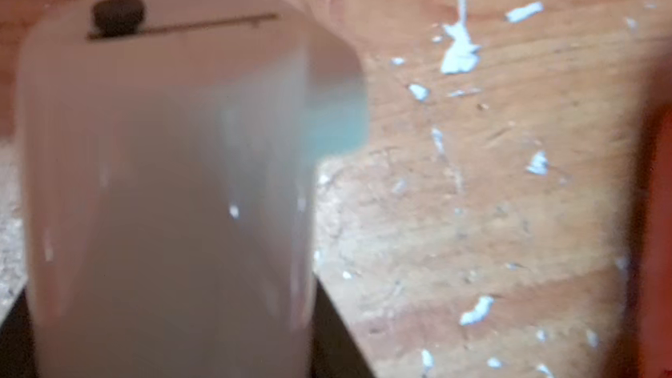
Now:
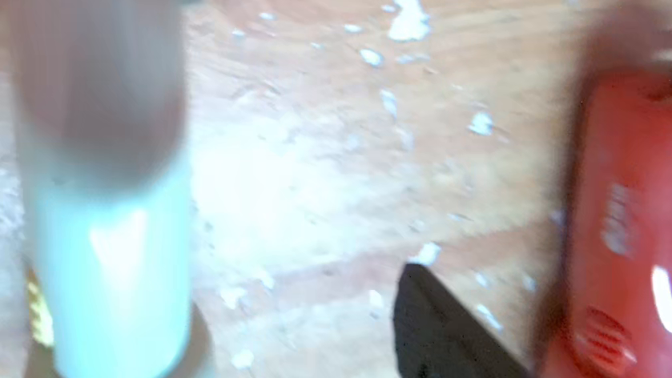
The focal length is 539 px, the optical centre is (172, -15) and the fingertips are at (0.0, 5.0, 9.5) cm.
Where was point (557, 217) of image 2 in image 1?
[621, 264]
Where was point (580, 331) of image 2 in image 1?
out of view
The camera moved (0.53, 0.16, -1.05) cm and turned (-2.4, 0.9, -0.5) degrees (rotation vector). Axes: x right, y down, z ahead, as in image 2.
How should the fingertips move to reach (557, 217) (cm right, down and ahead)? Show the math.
Match in image 1: (621, 264)
Lens distortion: small
With the camera's turn undone = (621, 264) rotated by (2.4, -0.9, 0.5) degrees = (596, 236)
Shift in x = 596 - 557 = 39 px
Pixels from centre = 596 - 172 = 424 px
Depth = (focal length * move right - pixels from centre * move ahead) / shift = (539 * 0.53 - 424 * (-1.05)) / 39 = (285.67 - (-445.2)) / 39 = 730.87 / 39 = 18.7 cm
Right of the camera: about 13.4 cm
Down from the camera: about 7.6 cm
Offset = (right, down, depth) - fingertips = (13.4, 7.6, 18.7) - (0.0, 5.0, 9.5) = (13.4, 2.6, 9.2) cm
Between the fingers? no
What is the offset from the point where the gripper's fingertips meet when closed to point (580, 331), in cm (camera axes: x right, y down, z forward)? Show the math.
Match in image 1: out of view, so can't triangulate
Depth: about 17.2 cm
Right of the camera: about 13.0 cm
Down from the camera: about 10.4 cm
Offset = (right, down, depth) - fingertips = (13.0, 10.4, 17.2) - (0.0, 5.0, 9.5) = (13.0, 5.4, 7.7) cm
Between the fingers? no
